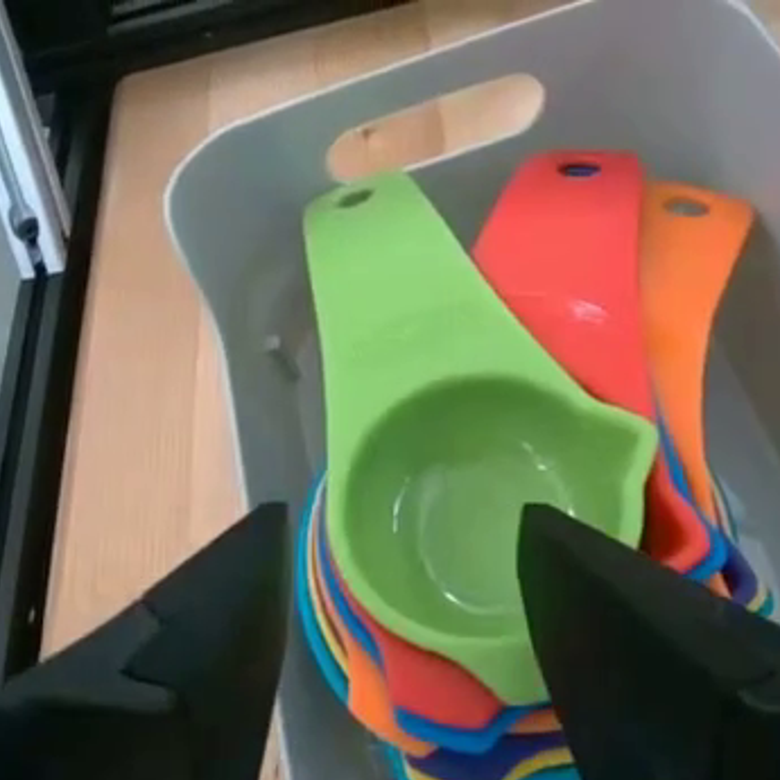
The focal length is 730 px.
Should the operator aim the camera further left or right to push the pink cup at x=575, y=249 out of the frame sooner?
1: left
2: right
1: left
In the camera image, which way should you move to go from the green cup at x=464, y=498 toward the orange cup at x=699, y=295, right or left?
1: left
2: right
2: right
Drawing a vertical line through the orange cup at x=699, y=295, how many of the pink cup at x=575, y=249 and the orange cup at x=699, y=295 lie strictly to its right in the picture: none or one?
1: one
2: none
2: none
